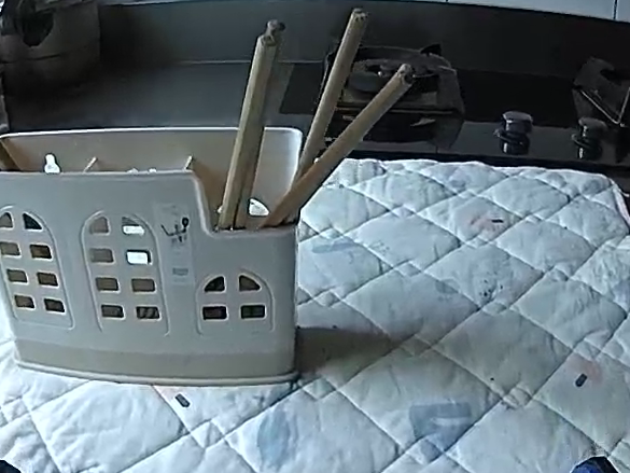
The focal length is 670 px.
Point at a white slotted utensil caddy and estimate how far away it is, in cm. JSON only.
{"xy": [117, 278], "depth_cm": 37.1}
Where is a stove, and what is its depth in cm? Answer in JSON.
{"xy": [614, 122], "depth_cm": 88.6}
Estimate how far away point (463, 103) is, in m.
0.889
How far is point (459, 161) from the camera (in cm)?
76.3
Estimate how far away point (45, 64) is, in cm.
99.9
